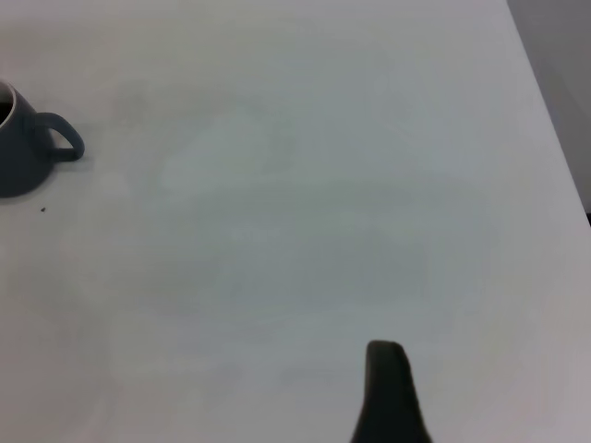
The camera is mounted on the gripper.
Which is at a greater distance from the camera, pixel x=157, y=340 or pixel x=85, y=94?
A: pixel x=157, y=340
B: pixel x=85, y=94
B: pixel x=85, y=94
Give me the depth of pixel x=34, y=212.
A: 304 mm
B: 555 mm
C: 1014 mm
B: 555 mm
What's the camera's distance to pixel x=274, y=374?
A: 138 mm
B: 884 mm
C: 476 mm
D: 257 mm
C: 476 mm
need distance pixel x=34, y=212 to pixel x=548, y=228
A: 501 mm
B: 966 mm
A: 501 mm
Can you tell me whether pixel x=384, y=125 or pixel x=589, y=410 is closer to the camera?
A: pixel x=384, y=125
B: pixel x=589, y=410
B: pixel x=589, y=410
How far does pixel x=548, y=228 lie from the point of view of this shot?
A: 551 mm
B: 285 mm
A: 551 mm
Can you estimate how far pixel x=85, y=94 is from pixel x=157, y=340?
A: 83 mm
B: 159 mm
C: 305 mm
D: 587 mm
C: 305 mm
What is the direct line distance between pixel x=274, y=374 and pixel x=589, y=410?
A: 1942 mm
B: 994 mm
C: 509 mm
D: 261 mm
D: 261 mm
